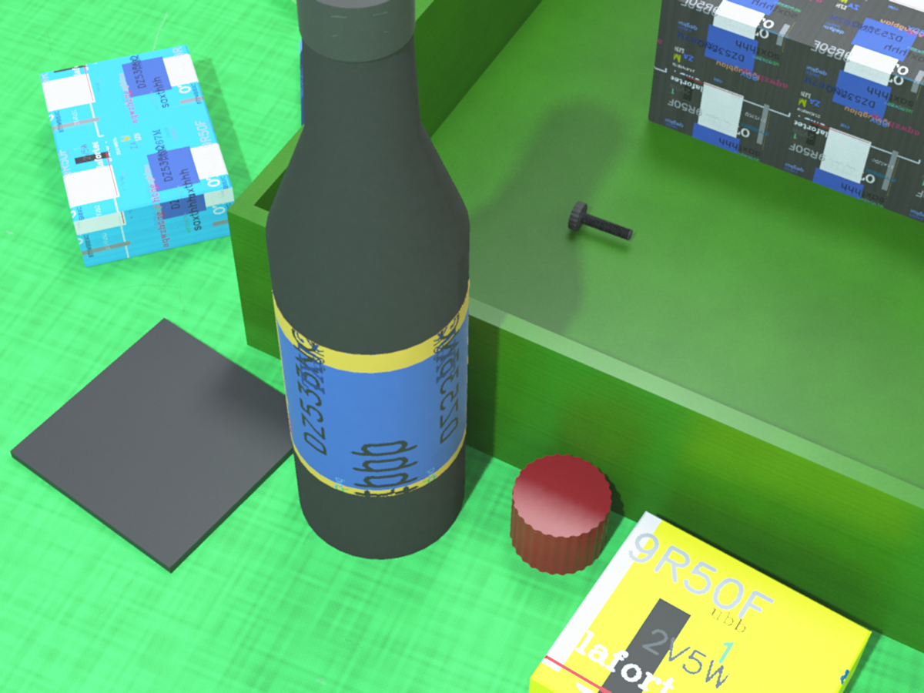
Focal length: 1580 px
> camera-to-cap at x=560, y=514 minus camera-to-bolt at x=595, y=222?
-0.105 m
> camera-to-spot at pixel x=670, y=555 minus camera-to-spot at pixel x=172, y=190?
-0.103 m
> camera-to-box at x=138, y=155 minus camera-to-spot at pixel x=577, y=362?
0.123 m
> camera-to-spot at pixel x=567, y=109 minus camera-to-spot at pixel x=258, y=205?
0.134 m
